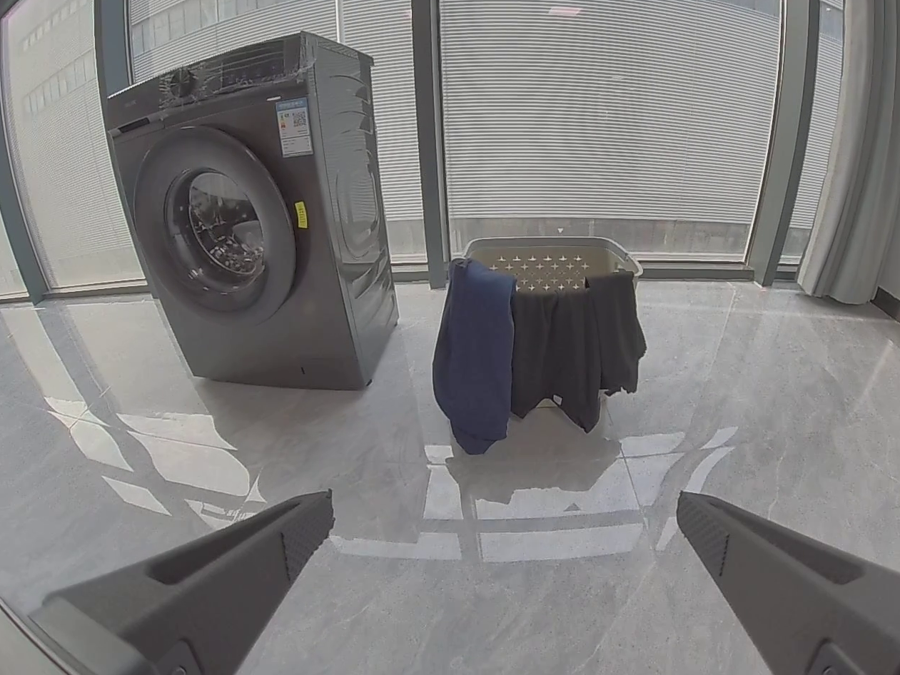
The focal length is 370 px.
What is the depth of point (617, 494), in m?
0.67
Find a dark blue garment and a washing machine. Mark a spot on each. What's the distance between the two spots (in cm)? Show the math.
Dark blue garment: at (473, 357), depth ≈ 73.0 cm
Washing machine: at (245, 156), depth ≈ 60.9 cm
Difference in the image plane ≈ 59.3 cm
Depth difference = 73.0 − 60.9 = 12.1 cm
Distance = √(difference in the image plane² + depth difference²) = √(59.3² + 12.1²) = 60.5 cm
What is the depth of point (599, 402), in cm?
76.7
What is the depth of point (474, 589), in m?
0.52
